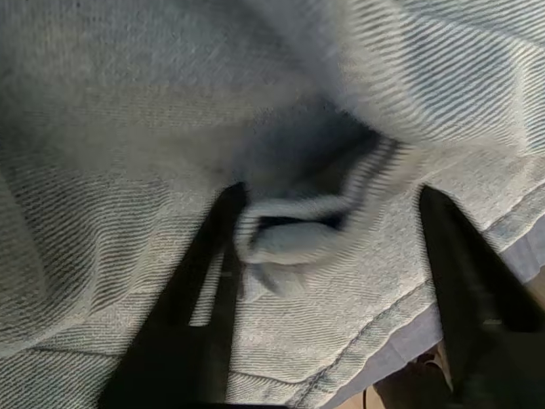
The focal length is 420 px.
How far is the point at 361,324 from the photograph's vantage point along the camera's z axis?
18.7 centimetres

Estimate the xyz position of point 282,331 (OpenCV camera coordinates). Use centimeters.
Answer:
(0.4, 5.2, 17.4)

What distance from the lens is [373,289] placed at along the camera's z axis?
0.17 metres

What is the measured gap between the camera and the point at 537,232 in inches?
7.93

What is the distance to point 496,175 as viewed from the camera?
15.1cm

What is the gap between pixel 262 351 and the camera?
178mm

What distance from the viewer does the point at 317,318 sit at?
17.6 centimetres

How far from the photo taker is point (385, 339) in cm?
19.8

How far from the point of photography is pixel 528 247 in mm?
208

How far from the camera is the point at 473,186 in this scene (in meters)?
0.15
